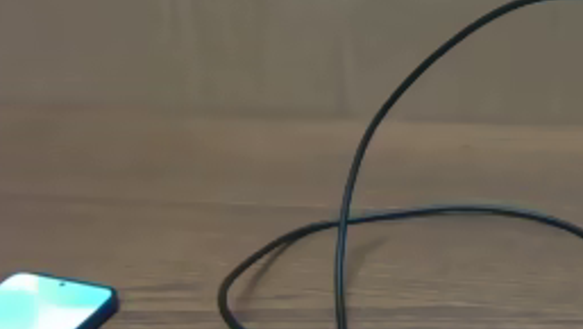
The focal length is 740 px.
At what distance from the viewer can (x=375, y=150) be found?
58.4cm

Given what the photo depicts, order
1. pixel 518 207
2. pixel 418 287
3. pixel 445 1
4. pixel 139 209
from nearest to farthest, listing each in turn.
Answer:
pixel 418 287
pixel 518 207
pixel 139 209
pixel 445 1

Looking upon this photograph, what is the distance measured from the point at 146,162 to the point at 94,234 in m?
0.105

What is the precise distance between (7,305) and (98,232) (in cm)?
8.8

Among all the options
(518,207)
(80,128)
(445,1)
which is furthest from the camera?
(80,128)

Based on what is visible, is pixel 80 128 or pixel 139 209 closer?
pixel 139 209

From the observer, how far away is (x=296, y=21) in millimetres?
632

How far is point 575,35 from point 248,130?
284 mm

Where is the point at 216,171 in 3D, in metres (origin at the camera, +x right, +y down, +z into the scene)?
(-0.054, 0.005, 0.584)

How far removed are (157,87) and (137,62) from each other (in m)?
0.028

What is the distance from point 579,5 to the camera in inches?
21.56

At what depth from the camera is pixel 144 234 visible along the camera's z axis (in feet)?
1.676

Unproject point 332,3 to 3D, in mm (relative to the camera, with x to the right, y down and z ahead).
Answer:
(36, -134, 616)

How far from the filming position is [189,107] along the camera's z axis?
2.304ft

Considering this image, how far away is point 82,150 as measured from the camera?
2.102 ft

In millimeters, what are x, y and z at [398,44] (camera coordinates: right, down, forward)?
(90, -101, 611)

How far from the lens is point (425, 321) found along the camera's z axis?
1.285ft

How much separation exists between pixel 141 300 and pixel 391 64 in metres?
0.294

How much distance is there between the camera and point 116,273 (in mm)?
472

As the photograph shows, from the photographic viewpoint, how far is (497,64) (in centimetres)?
59.0

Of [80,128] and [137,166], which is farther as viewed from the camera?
[80,128]

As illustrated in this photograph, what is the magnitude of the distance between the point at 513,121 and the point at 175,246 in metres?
0.297
